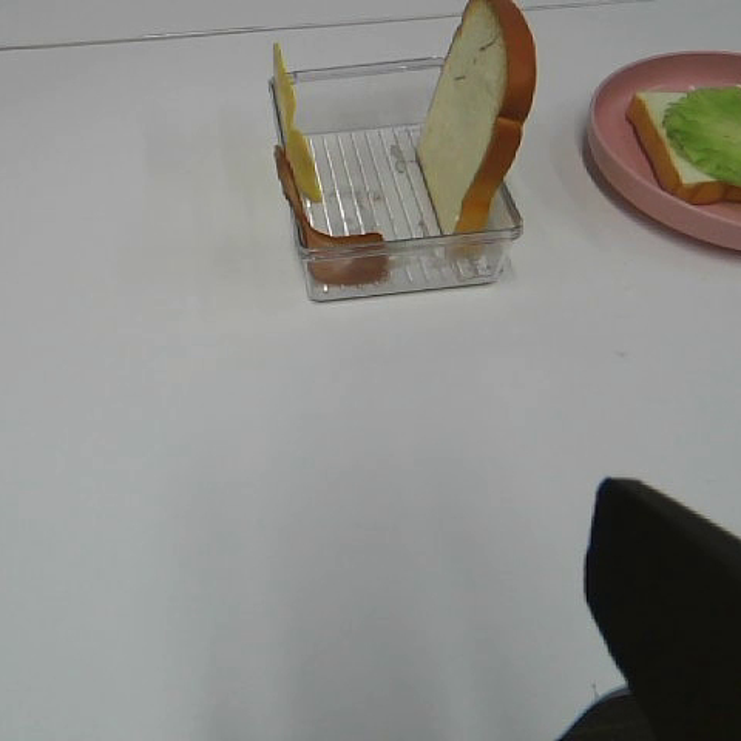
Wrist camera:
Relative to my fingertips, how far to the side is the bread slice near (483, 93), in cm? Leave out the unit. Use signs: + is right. 12.0
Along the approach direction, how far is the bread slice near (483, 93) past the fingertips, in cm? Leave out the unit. 36.4
